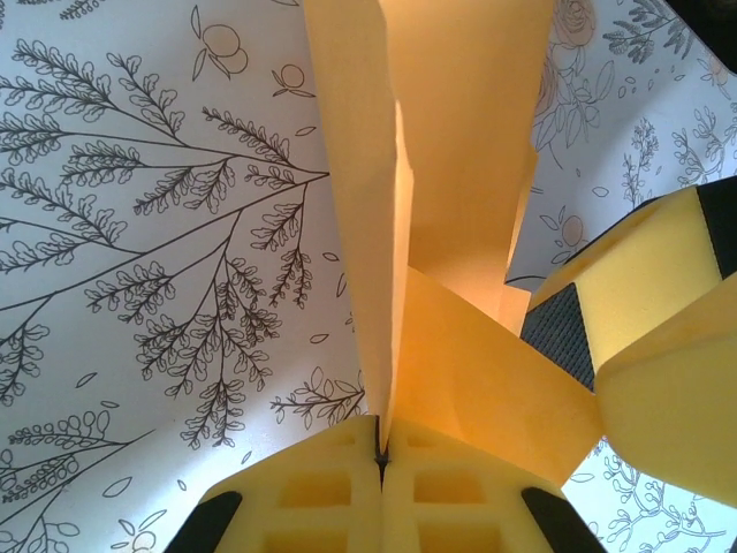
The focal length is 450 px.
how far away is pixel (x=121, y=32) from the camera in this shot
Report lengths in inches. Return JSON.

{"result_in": 4.3}

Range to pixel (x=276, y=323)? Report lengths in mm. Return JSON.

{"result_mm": 125}

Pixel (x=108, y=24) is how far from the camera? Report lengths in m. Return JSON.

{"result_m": 0.108}

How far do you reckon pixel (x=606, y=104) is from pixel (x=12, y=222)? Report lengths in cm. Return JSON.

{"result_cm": 21.1}

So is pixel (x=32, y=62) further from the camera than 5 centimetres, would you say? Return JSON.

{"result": true}

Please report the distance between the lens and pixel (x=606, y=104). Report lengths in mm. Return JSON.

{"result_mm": 189}

